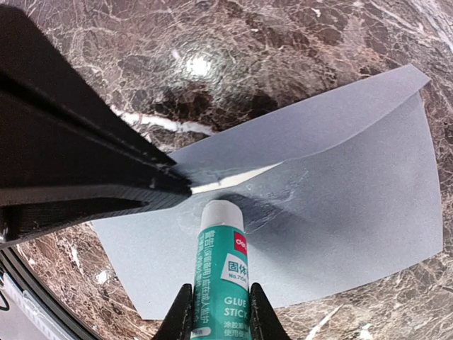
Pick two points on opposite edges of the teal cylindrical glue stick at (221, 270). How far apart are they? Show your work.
True size: about 2.1 cm
Endpoints: (195, 270), (248, 270)
Size in the image = 248 - 195 = 53 px
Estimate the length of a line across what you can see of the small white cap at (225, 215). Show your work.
True size: about 2.0 cm
Endpoints: (201, 215), (242, 216)
Size in the image = sqrt((242 - 201)^2 + (216 - 215)^2) = 41 px
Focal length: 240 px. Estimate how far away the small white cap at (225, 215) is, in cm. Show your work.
Distance = focal length * true size / size in the image = 240 * 2.0 / 41 = 11.7 cm
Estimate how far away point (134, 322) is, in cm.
16.6
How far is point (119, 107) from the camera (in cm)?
13.9
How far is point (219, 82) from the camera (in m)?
0.122
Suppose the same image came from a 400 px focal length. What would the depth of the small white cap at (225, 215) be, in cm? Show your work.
Distance = focal length * true size / size in the image = 400 * 2.0 / 41 = 19.5 cm
